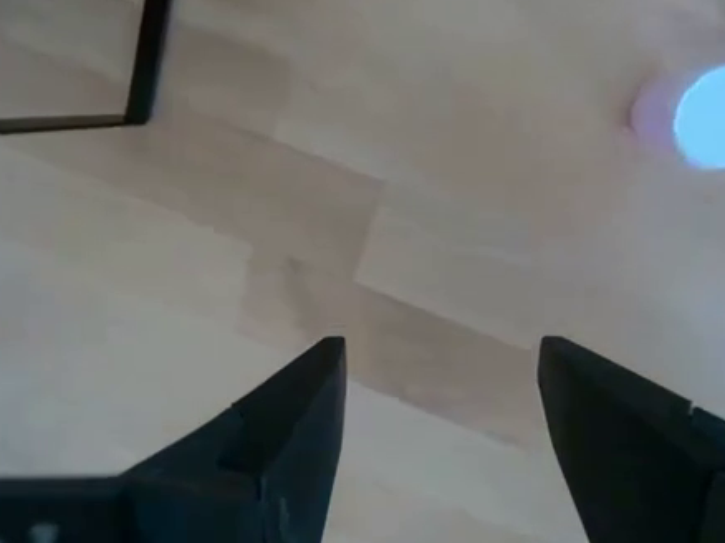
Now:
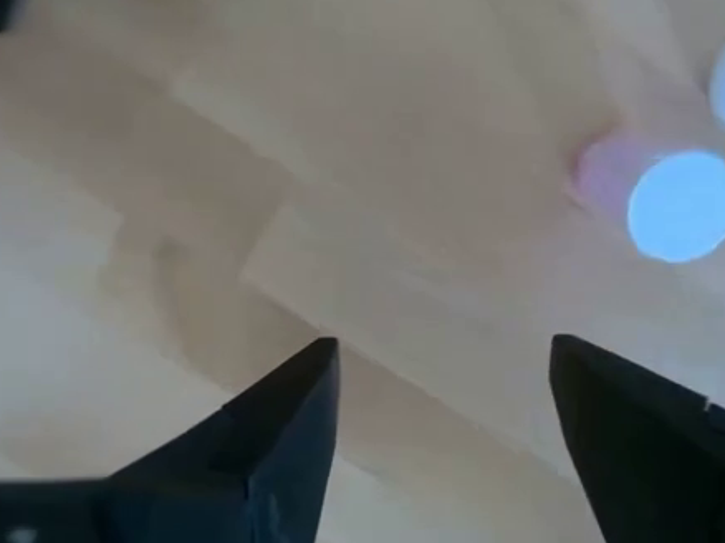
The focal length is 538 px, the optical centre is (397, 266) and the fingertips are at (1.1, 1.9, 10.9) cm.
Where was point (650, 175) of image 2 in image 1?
[689, 95]
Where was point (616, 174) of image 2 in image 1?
[661, 108]
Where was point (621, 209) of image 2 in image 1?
[670, 134]
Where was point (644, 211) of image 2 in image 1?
[689, 125]
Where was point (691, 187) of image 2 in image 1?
out of view
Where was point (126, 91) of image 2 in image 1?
[241, 145]
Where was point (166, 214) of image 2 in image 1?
[285, 238]
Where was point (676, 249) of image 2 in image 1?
out of view
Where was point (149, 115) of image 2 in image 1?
[261, 159]
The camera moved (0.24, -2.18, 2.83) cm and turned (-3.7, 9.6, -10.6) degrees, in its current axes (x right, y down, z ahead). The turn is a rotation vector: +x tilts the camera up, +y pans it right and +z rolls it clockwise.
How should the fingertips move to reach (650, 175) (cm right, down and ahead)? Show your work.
Same point in image 1: (689, 95)
Lens distortion: small
Corrected for the turn = (689, 95) rotated by (3.7, -9.6, 10.6) degrees = (613, 117)
Disparity in y = 117 - 175 = -58 px
Pixels from centre = 117 - 266 = -149 px
Depth = (focal length * move down - pixels from centre * move ahead) / disparity = (538 * (-2.18) - (-149) * 2.83) / (-58) = (-1172.84 - (-421.67)) / (-58) = -751.17 / (-58) = 13.0 cm
Right of the camera = (x - centre x) * depth / focal length = (650 - 397) * 13.0 / 538 = 6.1 cm
Down from the camera = (y - centre y) * depth / focal length = (175 - 266) * 13.0 / 538 = -2.2 cm
Offset = (right, down, depth) - fingertips = (6.1, -2.2, 13.0) - (1.1, 1.9, 10.9) = (5.0, -4.1, 2.1) cm
Is that point where the fingertips would close? no
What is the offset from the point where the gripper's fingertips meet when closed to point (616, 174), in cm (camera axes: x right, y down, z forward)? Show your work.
Same point in image 1: (661, 108)
Lens distortion: small
Corrected for the turn = (661, 108) rotated by (3.7, -9.6, 10.6) degrees = (586, 123)
Disparity in y = 123 - 174 = -51 px
Pixels from centre = 123 - 266 = -143 px
Depth = (focal length * move down - pixels from centre * move ahead) / disparity = (538 * (-2.18) - (-143) * 2.83) / (-51) = (-1172.84 - (-404.69)) / (-51) = -768.15 / (-51) = 15.1 cm
Right of the camera = (x - centre x) * depth / focal length = (616 - 397) * 15.1 / 538 = 6.1 cm
Down from the camera = (y - centre y) * depth / focal length = (174 - 266) * 15.1 / 538 = -2.6 cm
Offset = (right, down, depth) - fingertips = (6.1, -2.6, 15.1) - (1.1, 1.9, 10.9) = (5.0, -4.5, 4.2) cm
Is that point where the fingertips would close? no
